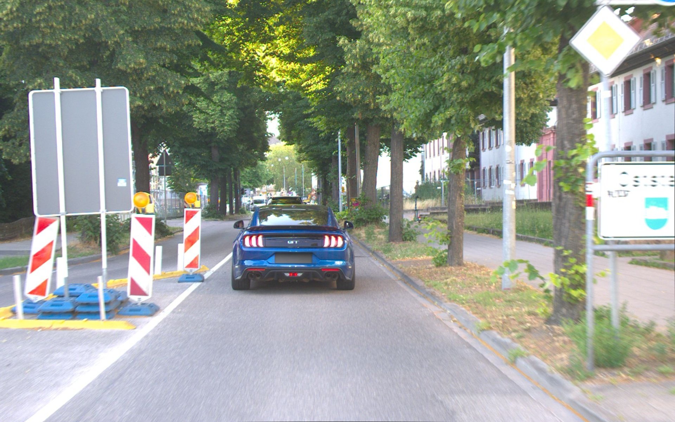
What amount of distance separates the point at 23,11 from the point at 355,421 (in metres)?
23.1

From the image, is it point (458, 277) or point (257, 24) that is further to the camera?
point (257, 24)

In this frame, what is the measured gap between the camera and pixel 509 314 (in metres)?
14.1

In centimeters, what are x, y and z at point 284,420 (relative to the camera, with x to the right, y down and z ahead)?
(-35, 145, 823)

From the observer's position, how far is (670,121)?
4985cm

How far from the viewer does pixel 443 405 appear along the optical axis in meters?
8.87

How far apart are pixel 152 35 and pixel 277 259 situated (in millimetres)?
23132

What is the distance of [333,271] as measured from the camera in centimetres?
1740

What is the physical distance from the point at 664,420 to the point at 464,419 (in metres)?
1.35

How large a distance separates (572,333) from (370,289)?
793 centimetres

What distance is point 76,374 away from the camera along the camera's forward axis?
10264 millimetres

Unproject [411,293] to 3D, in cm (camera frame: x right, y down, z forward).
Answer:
(115, 131, 1828)

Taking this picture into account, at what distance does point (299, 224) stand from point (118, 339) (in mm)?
5524

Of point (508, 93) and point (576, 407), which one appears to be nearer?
point (576, 407)

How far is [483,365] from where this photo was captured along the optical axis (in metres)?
10.7

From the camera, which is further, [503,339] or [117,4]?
[117,4]

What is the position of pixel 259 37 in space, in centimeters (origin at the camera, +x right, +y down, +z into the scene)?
(-309, -691, 4953)

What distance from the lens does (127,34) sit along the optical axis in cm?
3139

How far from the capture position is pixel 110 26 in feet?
103

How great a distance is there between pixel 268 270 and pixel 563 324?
21.4ft

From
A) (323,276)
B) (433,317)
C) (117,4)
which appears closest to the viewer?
(433,317)

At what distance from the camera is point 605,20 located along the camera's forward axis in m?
9.58

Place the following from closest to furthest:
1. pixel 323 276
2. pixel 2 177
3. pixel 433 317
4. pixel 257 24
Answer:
1. pixel 433 317
2. pixel 323 276
3. pixel 2 177
4. pixel 257 24
